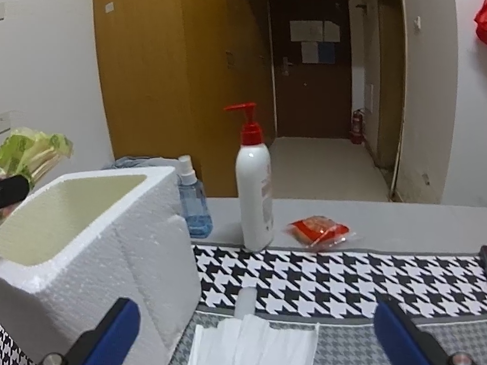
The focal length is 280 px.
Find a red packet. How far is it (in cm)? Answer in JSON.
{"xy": [320, 232], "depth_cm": 39.0}
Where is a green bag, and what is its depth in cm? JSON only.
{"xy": [25, 149], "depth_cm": 15.1}
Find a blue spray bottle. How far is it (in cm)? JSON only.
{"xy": [193, 201], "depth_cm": 41.9}
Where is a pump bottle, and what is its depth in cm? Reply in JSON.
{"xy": [254, 187], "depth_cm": 35.1}
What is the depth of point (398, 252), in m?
0.37
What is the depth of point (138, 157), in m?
1.54
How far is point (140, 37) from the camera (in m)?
1.17
